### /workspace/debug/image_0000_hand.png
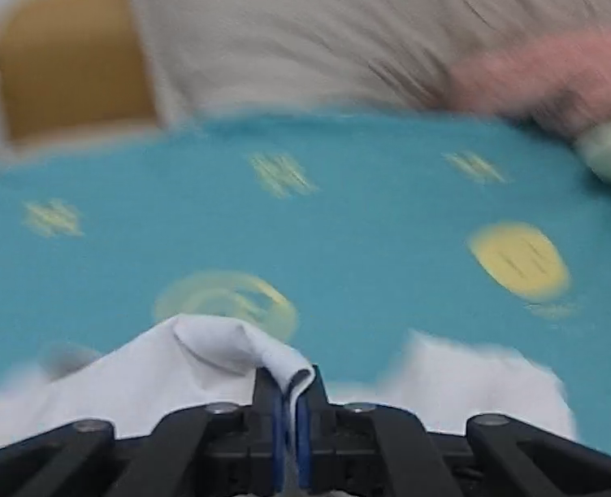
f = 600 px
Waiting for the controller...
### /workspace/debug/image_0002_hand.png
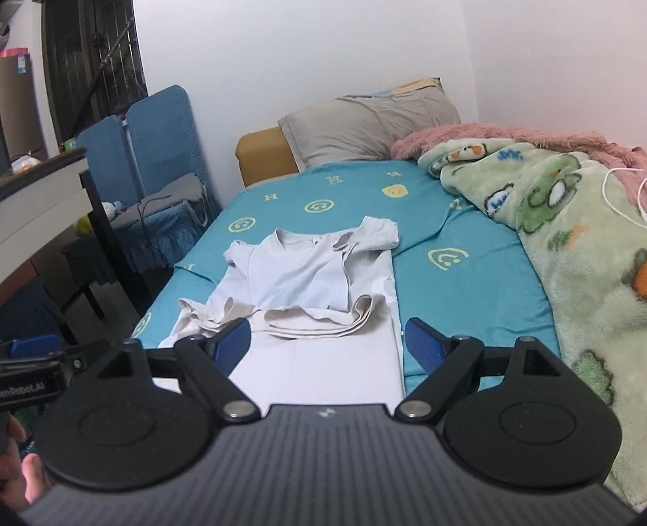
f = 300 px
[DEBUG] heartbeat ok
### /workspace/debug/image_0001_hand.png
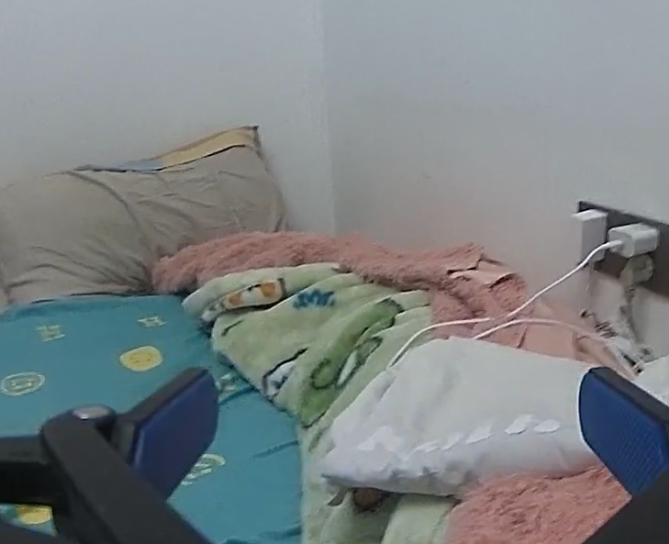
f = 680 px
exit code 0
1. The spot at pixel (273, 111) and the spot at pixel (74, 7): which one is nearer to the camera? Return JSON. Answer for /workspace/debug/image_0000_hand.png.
{"value": "spot at pixel (273, 111)"}
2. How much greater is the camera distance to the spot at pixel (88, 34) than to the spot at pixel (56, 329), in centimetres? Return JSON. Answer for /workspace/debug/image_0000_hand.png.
{"value_cm": 36.4}
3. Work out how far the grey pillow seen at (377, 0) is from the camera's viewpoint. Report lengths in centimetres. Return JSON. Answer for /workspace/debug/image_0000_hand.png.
{"value_cm": 64.7}
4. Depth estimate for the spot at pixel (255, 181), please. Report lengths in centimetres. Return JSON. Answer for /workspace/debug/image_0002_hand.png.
{"value_cm": 118.2}
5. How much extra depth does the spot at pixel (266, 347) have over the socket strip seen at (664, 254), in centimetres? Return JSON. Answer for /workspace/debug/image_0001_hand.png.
{"value_cm": 25.4}
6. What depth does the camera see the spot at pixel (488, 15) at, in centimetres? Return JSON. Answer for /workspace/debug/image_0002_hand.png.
{"value_cm": 76.2}
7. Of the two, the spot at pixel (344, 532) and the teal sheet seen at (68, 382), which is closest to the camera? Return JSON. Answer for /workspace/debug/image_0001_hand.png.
{"value": "spot at pixel (344, 532)"}
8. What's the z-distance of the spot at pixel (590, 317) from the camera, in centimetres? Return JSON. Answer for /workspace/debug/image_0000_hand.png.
{"value_cm": 34.1}
